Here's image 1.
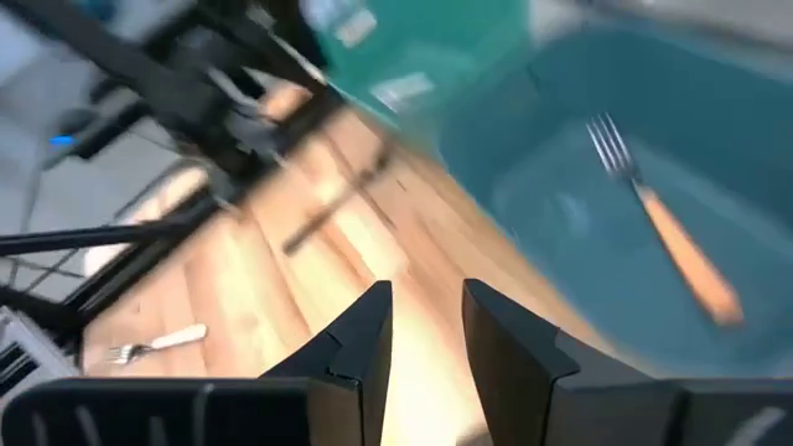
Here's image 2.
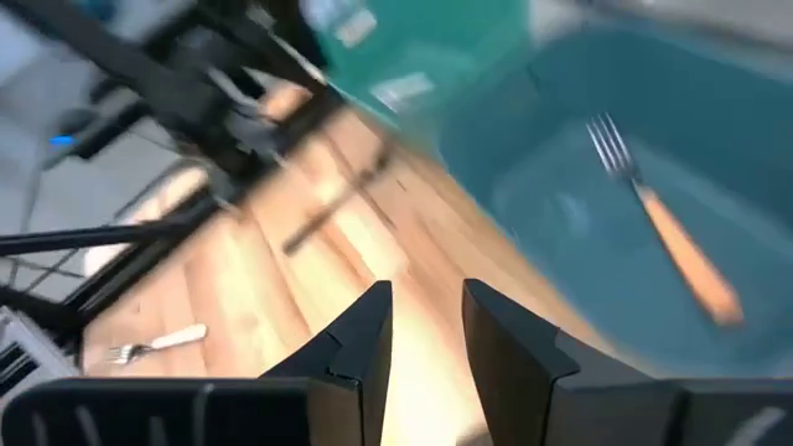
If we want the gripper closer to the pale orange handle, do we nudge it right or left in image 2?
right
